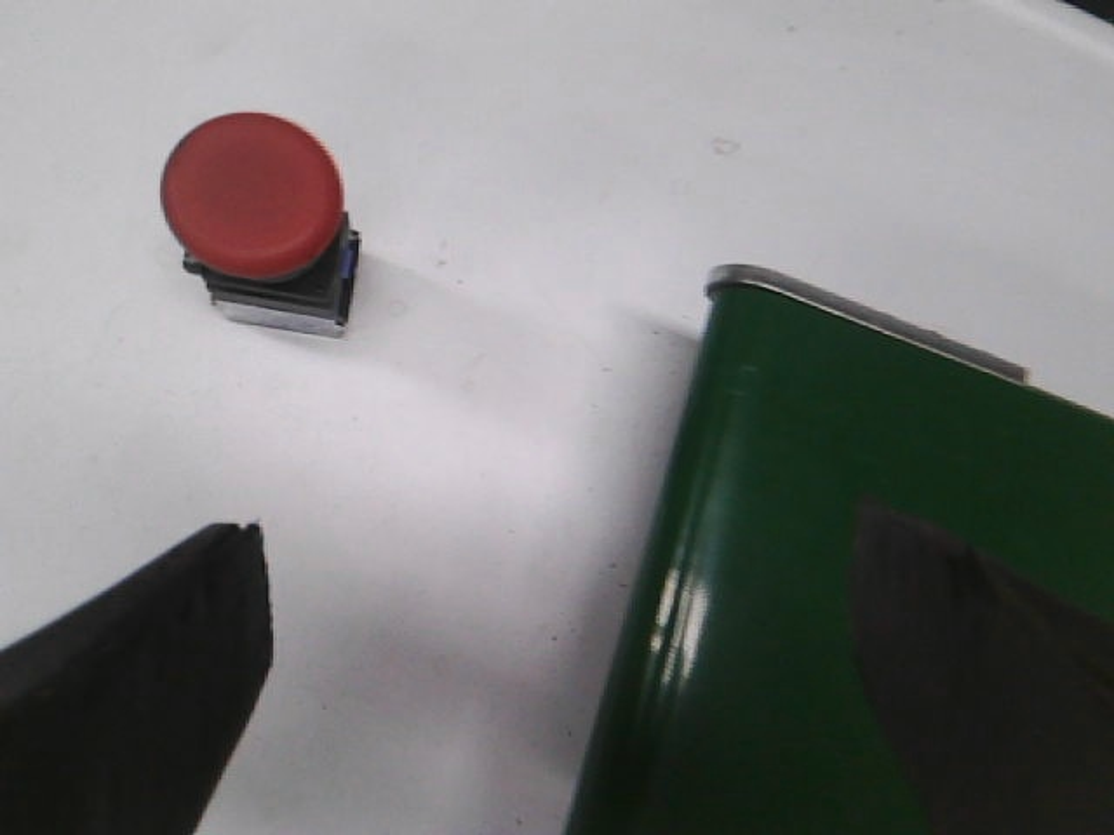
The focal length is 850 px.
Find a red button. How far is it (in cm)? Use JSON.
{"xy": [253, 195], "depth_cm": 18.8}
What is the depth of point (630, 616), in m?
0.198
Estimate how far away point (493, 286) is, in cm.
27.0
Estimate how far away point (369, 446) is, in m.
0.253
